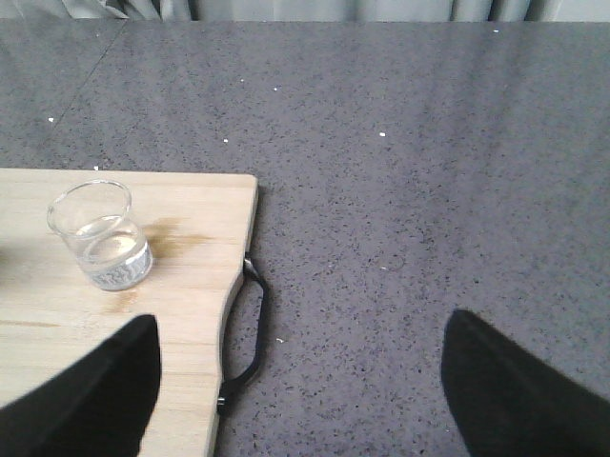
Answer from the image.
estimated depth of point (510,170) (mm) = 421
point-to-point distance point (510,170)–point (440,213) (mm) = 88
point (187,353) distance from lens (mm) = 284
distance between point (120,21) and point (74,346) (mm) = 500
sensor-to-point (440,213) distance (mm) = 386
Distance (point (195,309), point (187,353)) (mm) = 31
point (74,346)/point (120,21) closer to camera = point (74,346)
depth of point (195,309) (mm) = 306
